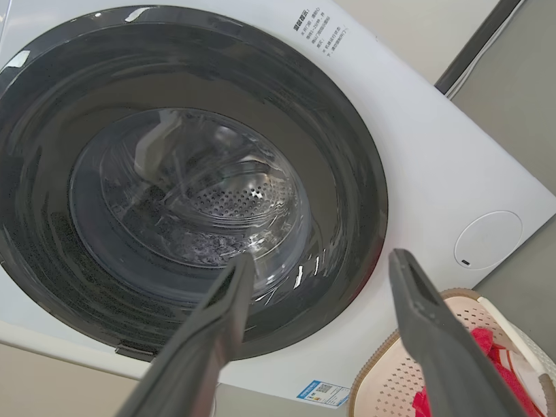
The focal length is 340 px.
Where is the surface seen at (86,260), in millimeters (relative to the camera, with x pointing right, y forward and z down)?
(-258, 490, 71)

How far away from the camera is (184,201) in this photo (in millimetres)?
505

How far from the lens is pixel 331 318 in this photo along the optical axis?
0.52 metres

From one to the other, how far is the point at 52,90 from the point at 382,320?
53.9 cm

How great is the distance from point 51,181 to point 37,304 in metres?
0.21

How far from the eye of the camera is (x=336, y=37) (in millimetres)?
328

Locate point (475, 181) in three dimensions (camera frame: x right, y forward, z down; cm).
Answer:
(26.2, 41.9, -3.4)

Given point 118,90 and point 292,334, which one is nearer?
point 118,90

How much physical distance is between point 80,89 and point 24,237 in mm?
212

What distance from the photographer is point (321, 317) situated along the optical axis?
0.52 metres

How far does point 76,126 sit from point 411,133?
1.209ft

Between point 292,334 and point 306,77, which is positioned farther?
point 292,334

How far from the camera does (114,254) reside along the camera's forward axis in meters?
0.51

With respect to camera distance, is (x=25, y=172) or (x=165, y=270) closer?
(x=25, y=172)

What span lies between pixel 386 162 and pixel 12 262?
479 mm

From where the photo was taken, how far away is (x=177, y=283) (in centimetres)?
54.4

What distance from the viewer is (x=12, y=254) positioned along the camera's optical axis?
1.455 feet

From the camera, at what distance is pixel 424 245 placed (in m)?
0.47

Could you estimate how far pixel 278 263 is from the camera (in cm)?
51.0

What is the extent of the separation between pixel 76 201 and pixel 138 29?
24.5 centimetres

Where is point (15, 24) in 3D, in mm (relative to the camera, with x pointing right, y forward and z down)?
(-241, 328, -170)
